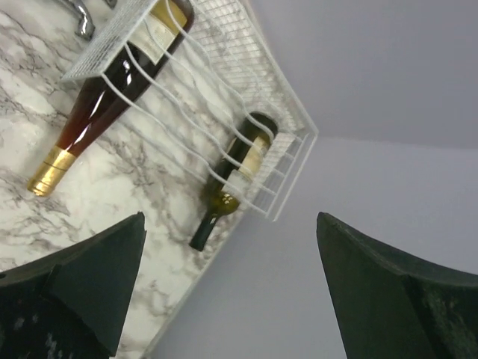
Input: How long is the gold cap @ (50, 172) at its longest point?
Output: Around 2.5 inches, longest side.
Input: How far is it from the gold cap @ (50, 172) over to the wine bottle @ (98, 106)?
Output: They're about 4.0 inches apart.
Input: Guess how far the gold cap @ (50, 172) is from the lens.
Output: About 14.0 inches from the camera.
Input: Checking: how far is the wine bottle @ (98, 106) from my camera right now?
Output: 14.6 inches from the camera.
